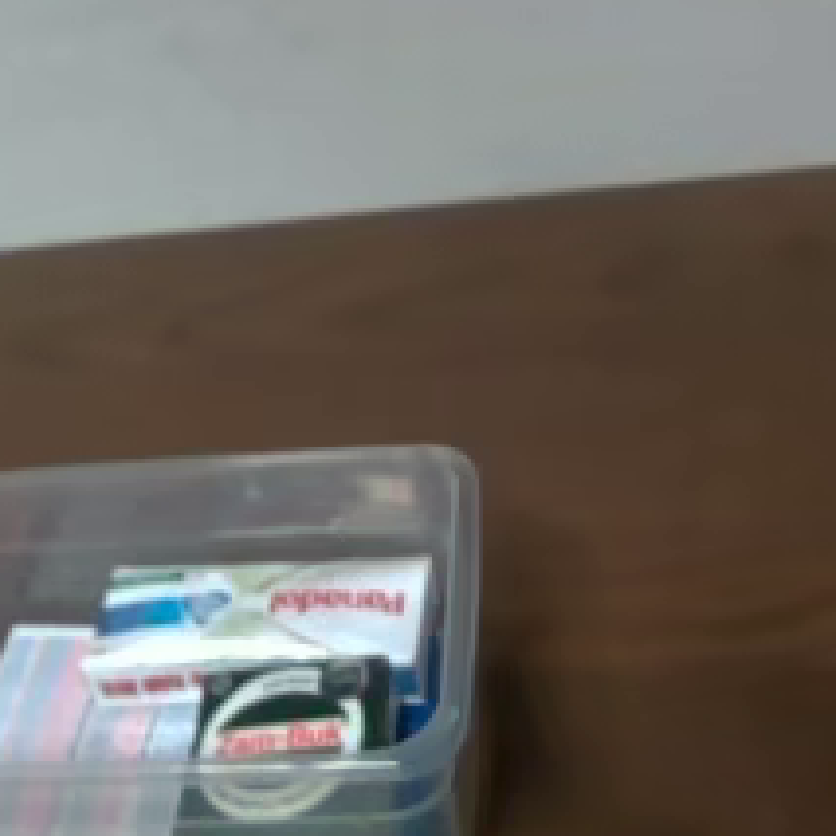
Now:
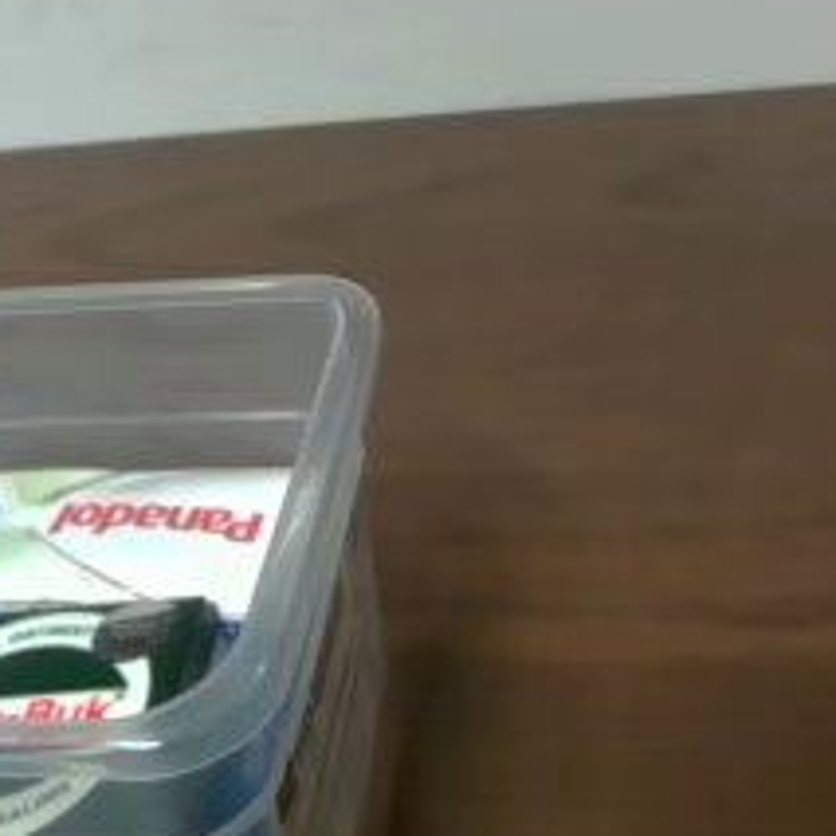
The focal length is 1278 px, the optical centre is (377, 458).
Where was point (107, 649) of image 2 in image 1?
[330, 692]
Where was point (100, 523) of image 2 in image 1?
[301, 605]
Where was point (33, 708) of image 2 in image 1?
[291, 731]
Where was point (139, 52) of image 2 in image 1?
[211, 163]
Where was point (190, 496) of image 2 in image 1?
[355, 582]
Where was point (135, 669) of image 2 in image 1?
[351, 705]
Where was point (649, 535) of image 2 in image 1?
[643, 574]
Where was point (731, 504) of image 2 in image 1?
[697, 549]
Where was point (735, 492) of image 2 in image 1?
[700, 540]
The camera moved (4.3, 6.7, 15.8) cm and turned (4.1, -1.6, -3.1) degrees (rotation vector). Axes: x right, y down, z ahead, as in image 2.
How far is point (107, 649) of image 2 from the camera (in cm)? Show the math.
In image 1: (330, 692)
Lens distortion: small
Corrected for the turn = (330, 692) rotated by (-4.1, 1.6, 3.1) degrees = (350, 786)
Disparity in x = 350 - 107 = 243 px
Pixels from centre = 350 - 377 = -27 px
Depth = (focal length × move right - pixels from centre × move ahead) / disparity = (1278 × 4.3 - (-27) × 15.8) / 243 = (5495.4 - (-426.6)) / 243 = 5922 / 243 = 24.4 cm
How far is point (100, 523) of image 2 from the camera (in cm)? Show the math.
In image 1: (301, 605)
Lens distortion: small
Corrected for the turn = (301, 605) rotated by (-4.1, 1.6, 3.1) degrees = (326, 695)
Disparity in x = 326 - 100 = 226 px
Pixels from centre = 326 - 377 = -51 px
Depth = (focal length × move right - pixels from centre × move ahead) / disparity = (1278 × 4.3 - (-51) × 15.8) / 226 = (5495.4 - (-805.8)) / 226 = 6301.2 / 226 = 27.9 cm
